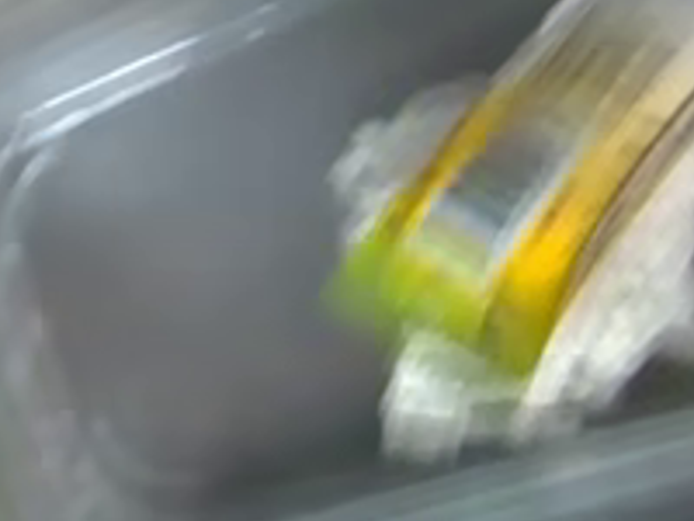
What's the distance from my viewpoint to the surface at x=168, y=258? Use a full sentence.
The estimated depth of the surface at x=168, y=258 from the camera is 28.4cm.
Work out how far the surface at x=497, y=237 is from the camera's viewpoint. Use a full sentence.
Looking through the camera, the surface at x=497, y=237 is about 23.0cm away.
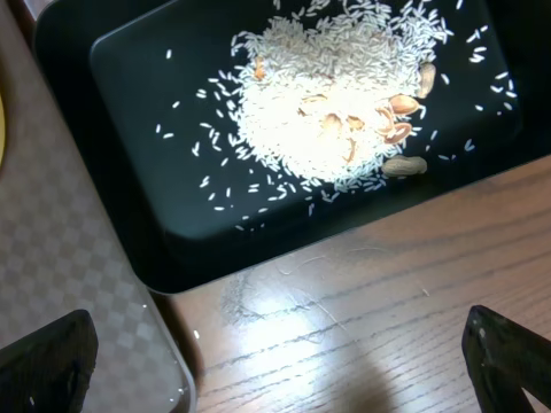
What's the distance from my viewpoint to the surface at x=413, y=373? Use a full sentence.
The estimated depth of the surface at x=413, y=373 from the camera is 27.1cm.
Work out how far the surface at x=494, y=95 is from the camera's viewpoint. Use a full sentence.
Looking through the camera, the surface at x=494, y=95 is about 23.6cm away.
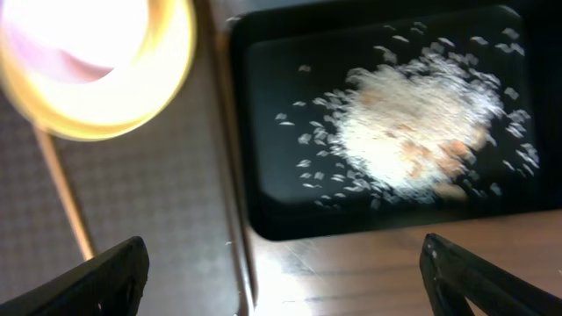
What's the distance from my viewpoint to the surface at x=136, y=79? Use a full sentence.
The estimated depth of the surface at x=136, y=79 from the camera is 27.1cm.
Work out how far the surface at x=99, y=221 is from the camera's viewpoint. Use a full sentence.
Looking through the camera, the surface at x=99, y=221 is about 28.1cm away.
